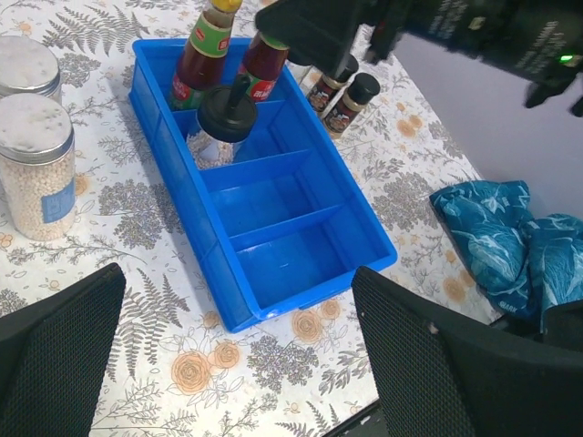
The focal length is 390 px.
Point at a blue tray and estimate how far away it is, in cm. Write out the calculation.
Pixel: (266, 272)
Opposite edges: (172, 195), (324, 131)
Apparent size = sqrt((324 - 172)^2 + (195 - 131)^2) = 165 px
Physical size ≈ 20.4 cm
Depth = focal length * physical size / apparent size = 390 * 20.4 / 165 = 48.2 cm
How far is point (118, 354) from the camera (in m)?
0.372
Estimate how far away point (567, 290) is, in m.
0.542
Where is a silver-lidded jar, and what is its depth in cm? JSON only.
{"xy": [19, 68], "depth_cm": 29.9}
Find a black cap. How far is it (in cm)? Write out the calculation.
Pixel: (228, 106)
Opposite edges: (220, 85), (233, 142)
Apparent size = sqrt((233 - 220)^2 + (142 - 85)^2) = 58 px
Physical size ≈ 6.2 cm
Depth = focal length * physical size / apparent size = 390 * 6.2 / 58 = 41.7 cm
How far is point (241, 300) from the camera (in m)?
0.370
